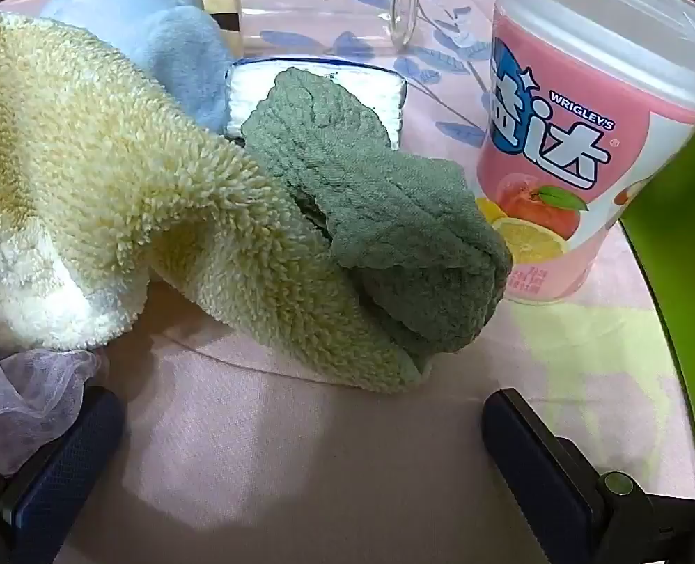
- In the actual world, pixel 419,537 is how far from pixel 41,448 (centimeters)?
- Roughly 8.8cm.
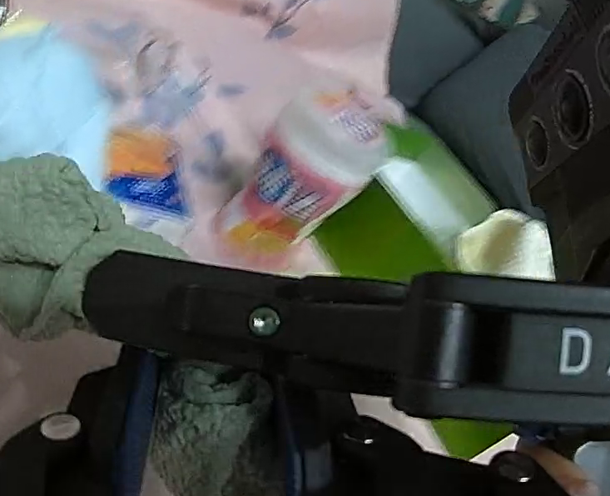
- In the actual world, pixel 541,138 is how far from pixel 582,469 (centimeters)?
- Roughly 9.8cm.
